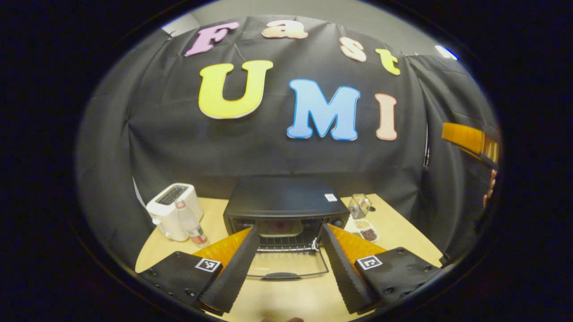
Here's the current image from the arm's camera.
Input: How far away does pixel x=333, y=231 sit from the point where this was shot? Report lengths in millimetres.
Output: About 125 millimetres.
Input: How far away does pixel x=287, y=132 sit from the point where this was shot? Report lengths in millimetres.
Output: About 610 millimetres.
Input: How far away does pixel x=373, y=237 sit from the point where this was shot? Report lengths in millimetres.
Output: About 412 millimetres.
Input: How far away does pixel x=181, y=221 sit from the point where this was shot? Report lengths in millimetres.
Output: About 315 millimetres.
